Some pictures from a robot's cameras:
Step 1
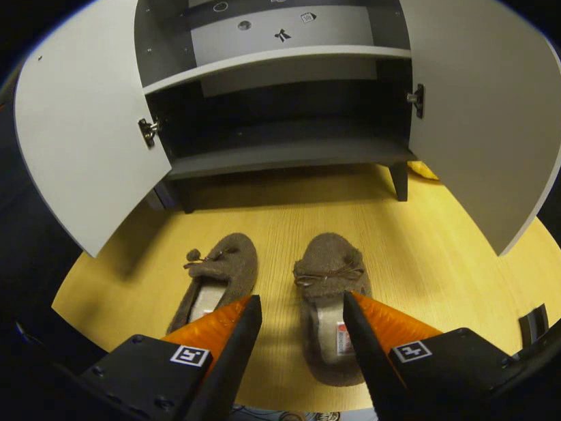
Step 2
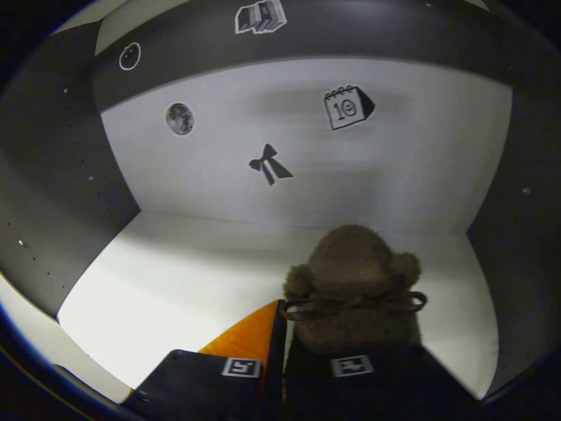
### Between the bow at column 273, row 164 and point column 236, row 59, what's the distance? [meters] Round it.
0.12 m

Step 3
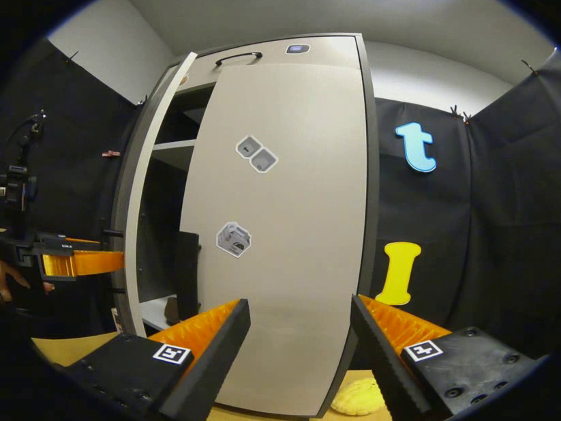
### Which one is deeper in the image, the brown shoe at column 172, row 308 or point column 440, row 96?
Point column 440, row 96

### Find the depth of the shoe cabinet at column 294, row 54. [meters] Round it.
0.34 m

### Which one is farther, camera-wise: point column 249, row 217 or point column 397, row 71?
Point column 397, row 71

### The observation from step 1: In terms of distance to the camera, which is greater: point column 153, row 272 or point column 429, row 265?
Point column 153, row 272

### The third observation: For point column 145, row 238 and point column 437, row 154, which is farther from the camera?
Point column 437, row 154

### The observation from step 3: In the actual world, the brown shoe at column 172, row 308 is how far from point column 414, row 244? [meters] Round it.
0.93 m

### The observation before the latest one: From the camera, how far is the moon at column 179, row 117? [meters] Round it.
0.19 m

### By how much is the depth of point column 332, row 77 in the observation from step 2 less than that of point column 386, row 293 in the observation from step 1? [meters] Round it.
0.11 m

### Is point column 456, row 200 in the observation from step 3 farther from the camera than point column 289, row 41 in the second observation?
Yes

